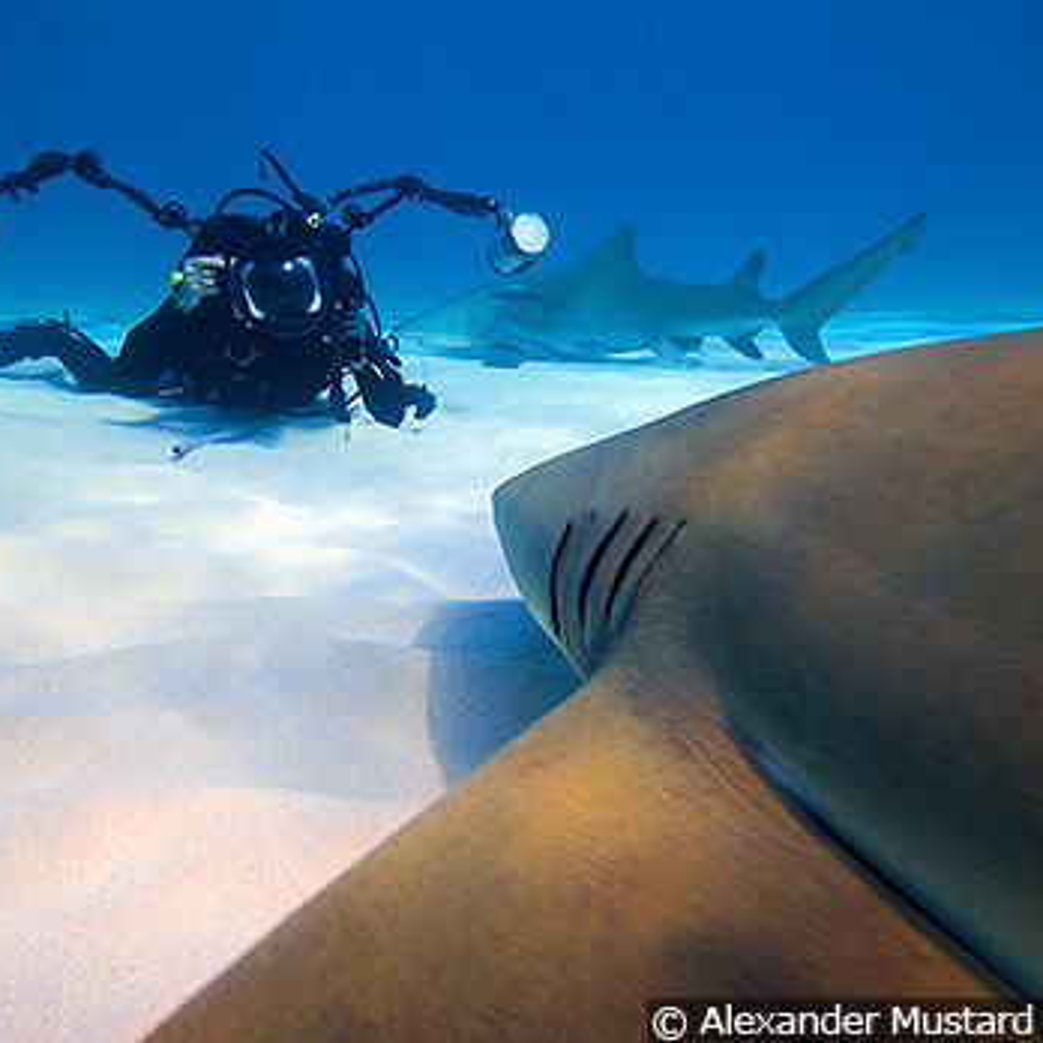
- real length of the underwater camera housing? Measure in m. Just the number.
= 0.3
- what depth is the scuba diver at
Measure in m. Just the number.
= 1.7
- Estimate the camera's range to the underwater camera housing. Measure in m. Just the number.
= 1.6
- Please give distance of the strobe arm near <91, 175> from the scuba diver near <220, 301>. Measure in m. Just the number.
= 0.4
